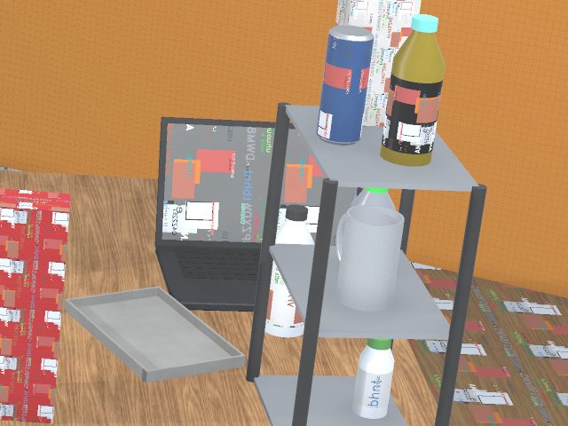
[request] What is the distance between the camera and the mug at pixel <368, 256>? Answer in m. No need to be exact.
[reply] 2.3
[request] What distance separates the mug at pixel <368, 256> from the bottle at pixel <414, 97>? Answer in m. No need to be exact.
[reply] 0.2
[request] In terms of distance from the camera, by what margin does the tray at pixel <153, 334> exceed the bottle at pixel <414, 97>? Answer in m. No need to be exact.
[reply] 0.4
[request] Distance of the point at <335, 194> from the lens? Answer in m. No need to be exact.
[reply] 2.2
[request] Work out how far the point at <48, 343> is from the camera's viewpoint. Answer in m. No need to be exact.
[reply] 2.4
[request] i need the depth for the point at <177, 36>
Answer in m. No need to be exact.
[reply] 4.8
